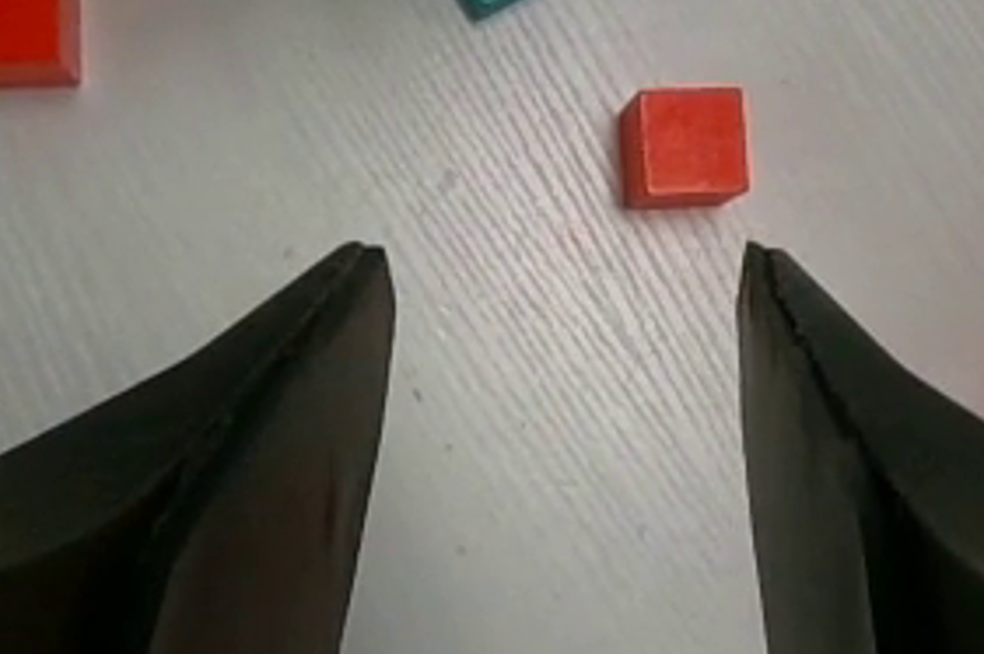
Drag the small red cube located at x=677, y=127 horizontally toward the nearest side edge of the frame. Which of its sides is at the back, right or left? left
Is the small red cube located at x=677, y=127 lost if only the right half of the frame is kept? no
